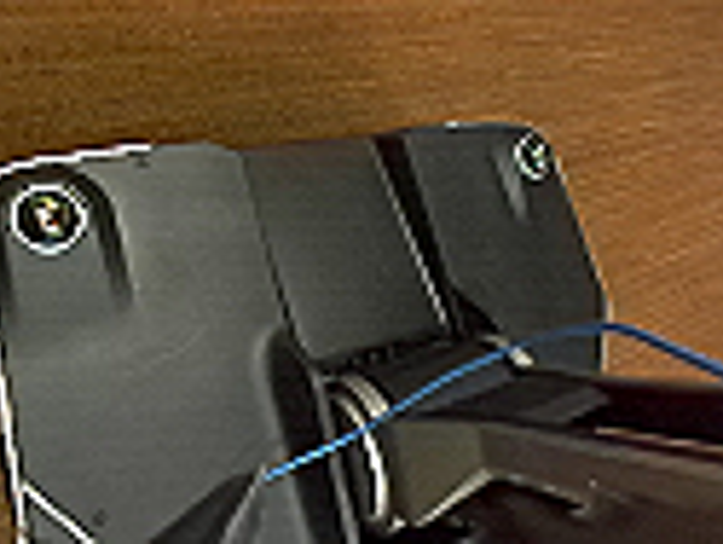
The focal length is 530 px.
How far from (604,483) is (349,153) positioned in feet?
1.531

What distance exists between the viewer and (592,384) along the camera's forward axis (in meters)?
0.371

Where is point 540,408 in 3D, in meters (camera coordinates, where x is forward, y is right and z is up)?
(0.356, 0.119, -0.091)

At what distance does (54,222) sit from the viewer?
405mm

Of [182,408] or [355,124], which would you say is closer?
[182,408]

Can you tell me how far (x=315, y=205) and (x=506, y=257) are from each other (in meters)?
0.229

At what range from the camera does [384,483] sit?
39.2 centimetres

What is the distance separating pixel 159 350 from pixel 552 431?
0.311m

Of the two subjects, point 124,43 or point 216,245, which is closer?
point 216,245

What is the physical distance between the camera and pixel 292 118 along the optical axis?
0.715 m

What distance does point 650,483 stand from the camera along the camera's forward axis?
21.4cm

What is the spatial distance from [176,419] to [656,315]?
97.5 cm

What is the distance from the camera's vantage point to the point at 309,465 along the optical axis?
1.415ft

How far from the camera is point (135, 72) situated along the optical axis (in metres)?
0.691

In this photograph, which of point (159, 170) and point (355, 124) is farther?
point (355, 124)

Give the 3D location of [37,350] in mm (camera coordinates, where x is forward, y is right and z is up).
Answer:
(392, -248, -60)

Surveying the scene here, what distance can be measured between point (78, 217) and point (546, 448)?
376 mm

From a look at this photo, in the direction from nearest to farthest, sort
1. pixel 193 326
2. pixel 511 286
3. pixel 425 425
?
pixel 425 425 < pixel 193 326 < pixel 511 286

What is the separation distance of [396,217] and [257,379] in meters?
0.255

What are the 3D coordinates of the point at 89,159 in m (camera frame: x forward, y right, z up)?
(0.428, -0.227, 0.094)

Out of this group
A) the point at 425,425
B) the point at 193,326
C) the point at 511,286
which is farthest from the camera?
the point at 511,286

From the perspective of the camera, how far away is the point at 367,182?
608mm

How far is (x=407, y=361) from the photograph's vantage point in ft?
1.470
